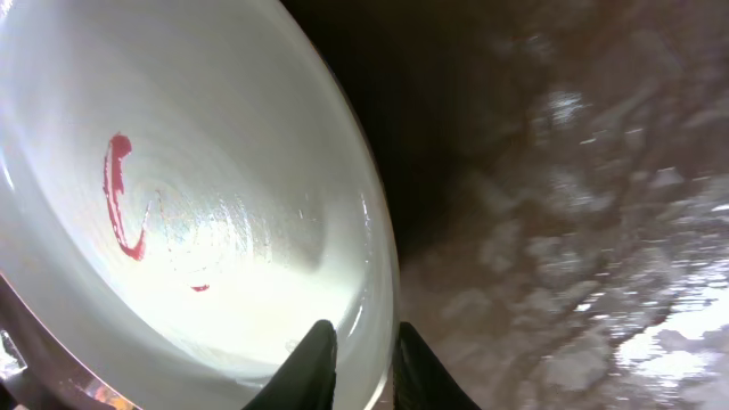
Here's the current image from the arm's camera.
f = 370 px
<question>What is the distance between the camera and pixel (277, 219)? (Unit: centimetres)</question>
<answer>11.3 cm</answer>
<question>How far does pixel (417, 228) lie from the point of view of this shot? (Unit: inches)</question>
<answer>4.0 in</answer>
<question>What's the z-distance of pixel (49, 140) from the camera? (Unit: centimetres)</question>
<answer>13.9 cm</answer>
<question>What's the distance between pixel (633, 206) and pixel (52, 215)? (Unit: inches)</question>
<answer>8.0 in</answer>
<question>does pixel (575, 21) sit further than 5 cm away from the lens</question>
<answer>Yes</answer>
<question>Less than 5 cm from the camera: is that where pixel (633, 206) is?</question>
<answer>No</answer>
